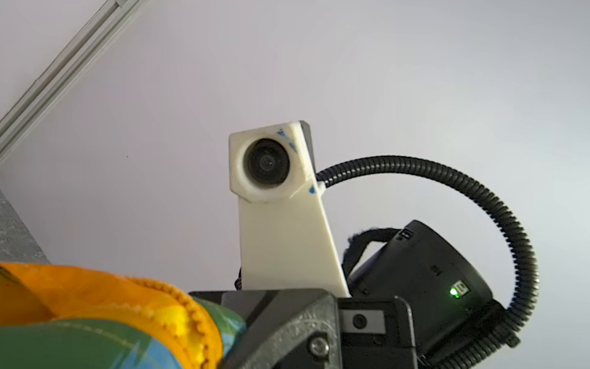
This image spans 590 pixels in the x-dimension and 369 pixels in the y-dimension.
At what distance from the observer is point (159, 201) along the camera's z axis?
649mm

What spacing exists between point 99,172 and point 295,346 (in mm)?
620

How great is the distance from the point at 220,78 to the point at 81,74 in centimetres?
24.4

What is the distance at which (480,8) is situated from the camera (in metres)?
0.691

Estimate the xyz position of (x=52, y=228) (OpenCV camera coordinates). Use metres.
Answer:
(-0.410, 0.071, 0.629)

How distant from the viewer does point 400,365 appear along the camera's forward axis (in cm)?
15.1

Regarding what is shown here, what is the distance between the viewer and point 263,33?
67.7cm

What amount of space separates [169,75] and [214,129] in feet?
0.386

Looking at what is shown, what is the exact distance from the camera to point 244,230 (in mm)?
156

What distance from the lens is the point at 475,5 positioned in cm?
69.1

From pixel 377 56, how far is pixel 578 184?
311 millimetres

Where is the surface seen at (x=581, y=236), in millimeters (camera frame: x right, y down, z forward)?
(370, 67, 682)

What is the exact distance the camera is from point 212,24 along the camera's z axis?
2.214ft

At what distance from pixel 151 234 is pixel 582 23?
673 mm

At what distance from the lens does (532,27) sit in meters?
0.691

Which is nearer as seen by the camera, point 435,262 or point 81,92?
point 435,262

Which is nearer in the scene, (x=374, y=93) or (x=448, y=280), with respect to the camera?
(x=448, y=280)

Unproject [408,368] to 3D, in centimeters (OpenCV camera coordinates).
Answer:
(3.5, 5.7, 15.1)

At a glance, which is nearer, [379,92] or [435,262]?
[435,262]

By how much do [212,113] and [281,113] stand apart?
0.359 ft

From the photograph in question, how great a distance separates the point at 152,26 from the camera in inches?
26.35
